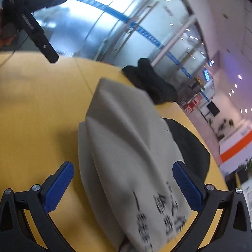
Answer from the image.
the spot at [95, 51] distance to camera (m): 1.44
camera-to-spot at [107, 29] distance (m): 1.22
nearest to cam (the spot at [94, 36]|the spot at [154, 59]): spot at [94, 36]
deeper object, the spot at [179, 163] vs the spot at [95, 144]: spot at [95, 144]
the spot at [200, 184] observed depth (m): 0.07
